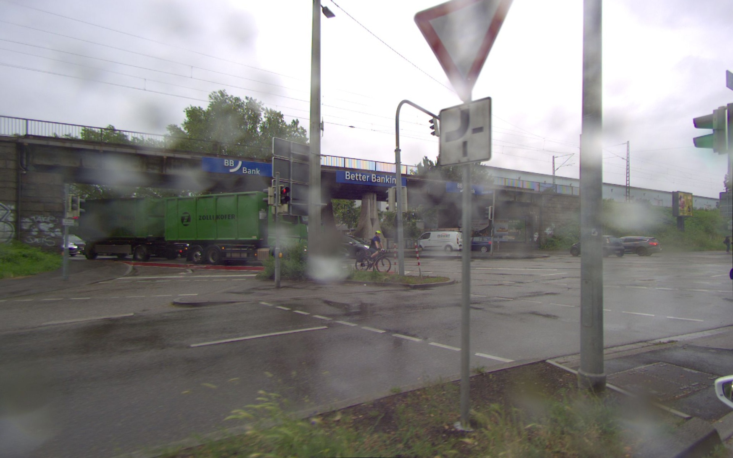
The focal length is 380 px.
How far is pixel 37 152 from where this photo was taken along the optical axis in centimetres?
2083

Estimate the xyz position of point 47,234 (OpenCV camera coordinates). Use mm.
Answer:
(-17608, 156, 20544)

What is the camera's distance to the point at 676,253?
540cm

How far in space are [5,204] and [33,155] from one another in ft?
9.86

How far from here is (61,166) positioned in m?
22.7

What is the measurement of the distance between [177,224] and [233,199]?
4482 millimetres

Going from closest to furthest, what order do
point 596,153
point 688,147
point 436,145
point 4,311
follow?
point 436,145 → point 596,153 → point 688,147 → point 4,311

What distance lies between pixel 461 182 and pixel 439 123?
1.53 ft

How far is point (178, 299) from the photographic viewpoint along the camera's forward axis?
8.69 m

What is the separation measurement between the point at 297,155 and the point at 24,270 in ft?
38.9

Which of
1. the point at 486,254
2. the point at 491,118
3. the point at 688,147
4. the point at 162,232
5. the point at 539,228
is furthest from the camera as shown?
the point at 539,228

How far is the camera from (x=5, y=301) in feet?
30.0

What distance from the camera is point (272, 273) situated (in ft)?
46.1

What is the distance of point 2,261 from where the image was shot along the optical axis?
14995mm

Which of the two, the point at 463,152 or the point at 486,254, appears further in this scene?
the point at 486,254

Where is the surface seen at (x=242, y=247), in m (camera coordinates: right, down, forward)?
(-6.78, 0.82, 20.06)

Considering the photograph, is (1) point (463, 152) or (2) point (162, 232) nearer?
(1) point (463, 152)

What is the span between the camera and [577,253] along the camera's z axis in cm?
328

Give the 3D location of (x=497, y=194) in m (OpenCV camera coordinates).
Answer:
(13.82, -3.80, 40.46)

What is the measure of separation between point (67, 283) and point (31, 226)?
9642mm

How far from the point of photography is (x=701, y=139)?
5.00 m

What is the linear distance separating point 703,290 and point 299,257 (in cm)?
1123
